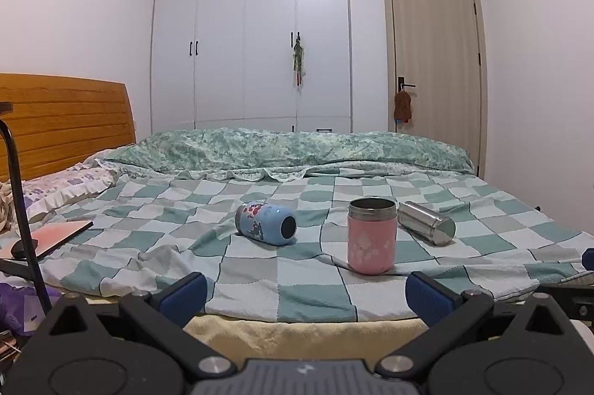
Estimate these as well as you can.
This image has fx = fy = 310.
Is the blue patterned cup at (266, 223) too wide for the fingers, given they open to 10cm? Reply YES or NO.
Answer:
NO
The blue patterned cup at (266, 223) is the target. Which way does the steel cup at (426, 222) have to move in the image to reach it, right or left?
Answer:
left
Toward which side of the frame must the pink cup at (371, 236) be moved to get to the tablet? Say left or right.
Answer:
left
